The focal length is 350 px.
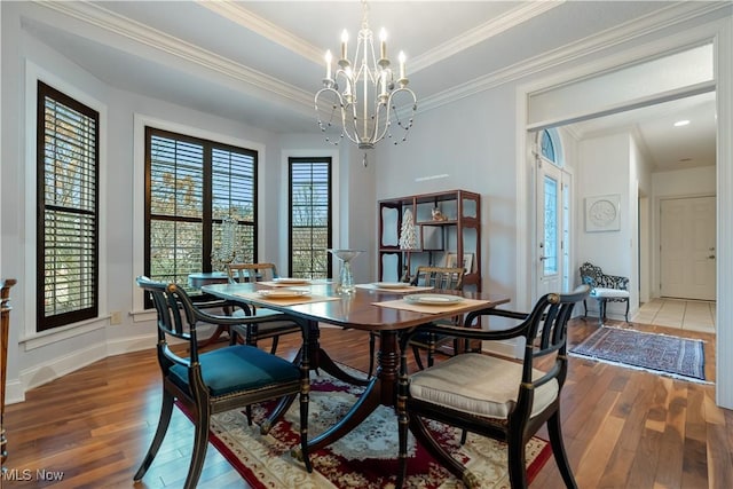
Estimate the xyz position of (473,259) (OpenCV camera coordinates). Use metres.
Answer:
(1.07, 0.15, 3.54)

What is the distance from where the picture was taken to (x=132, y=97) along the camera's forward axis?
3.41m

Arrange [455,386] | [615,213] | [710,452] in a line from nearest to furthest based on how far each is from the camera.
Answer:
[455,386], [710,452], [615,213]

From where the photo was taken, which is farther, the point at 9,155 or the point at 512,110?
the point at 512,110

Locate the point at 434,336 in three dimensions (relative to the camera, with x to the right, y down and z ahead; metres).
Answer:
(0.44, 0.60, 2.29)

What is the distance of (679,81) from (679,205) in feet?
20.1

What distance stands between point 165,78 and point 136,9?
665 mm

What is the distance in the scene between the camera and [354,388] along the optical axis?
97.3 inches

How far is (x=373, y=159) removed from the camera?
4.73m

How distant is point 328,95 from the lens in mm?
4047

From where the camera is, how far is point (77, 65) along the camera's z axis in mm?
2889

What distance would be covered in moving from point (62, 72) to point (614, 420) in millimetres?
4556

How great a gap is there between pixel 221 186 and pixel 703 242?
8631 mm

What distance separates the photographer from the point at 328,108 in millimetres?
4203

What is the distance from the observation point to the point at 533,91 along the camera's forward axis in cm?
319

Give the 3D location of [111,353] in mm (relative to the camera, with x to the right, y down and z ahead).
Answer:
(-2343, 1000, 3240)

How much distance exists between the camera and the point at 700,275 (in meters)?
6.81

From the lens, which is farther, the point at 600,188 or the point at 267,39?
the point at 600,188

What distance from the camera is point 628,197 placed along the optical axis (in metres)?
5.04

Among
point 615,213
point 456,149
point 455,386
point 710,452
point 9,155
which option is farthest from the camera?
point 615,213

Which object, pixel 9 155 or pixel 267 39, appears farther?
pixel 267 39

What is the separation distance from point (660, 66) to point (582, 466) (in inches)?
110

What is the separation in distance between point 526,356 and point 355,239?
3479 mm
